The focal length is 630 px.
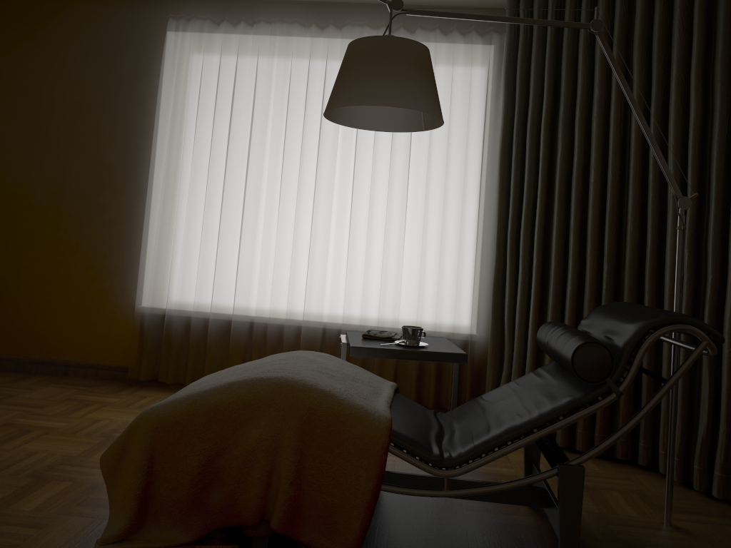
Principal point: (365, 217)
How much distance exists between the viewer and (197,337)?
150 inches

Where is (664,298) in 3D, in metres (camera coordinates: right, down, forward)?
(1.41, 0.38, 2.97)

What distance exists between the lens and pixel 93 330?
3.97m

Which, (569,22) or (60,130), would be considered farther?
(60,130)

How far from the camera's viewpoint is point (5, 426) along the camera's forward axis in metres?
2.88

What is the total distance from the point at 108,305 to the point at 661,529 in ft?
10.6

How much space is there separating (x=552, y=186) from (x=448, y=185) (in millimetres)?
619

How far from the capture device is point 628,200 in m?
3.06

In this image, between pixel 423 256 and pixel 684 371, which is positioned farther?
pixel 423 256

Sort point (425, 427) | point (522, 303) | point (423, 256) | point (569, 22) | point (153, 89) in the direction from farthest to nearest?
1. point (153, 89)
2. point (423, 256)
3. point (522, 303)
4. point (569, 22)
5. point (425, 427)

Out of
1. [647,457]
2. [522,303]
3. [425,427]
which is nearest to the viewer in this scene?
[425,427]

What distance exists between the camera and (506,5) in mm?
3664

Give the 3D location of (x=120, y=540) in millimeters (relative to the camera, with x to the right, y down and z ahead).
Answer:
(-723, 954, 1859)

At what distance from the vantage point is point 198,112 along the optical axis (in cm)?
390

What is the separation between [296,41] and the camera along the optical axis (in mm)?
3885

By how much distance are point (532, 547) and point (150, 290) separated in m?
2.65

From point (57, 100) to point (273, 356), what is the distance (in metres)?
2.68

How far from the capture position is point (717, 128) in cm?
275

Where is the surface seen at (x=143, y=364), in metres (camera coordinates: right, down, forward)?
(-1.34, 0.89, 3.81)

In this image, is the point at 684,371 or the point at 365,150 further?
the point at 365,150

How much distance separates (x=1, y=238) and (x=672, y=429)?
3.94 metres

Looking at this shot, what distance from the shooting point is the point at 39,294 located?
4.02 m

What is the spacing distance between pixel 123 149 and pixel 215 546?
289 cm
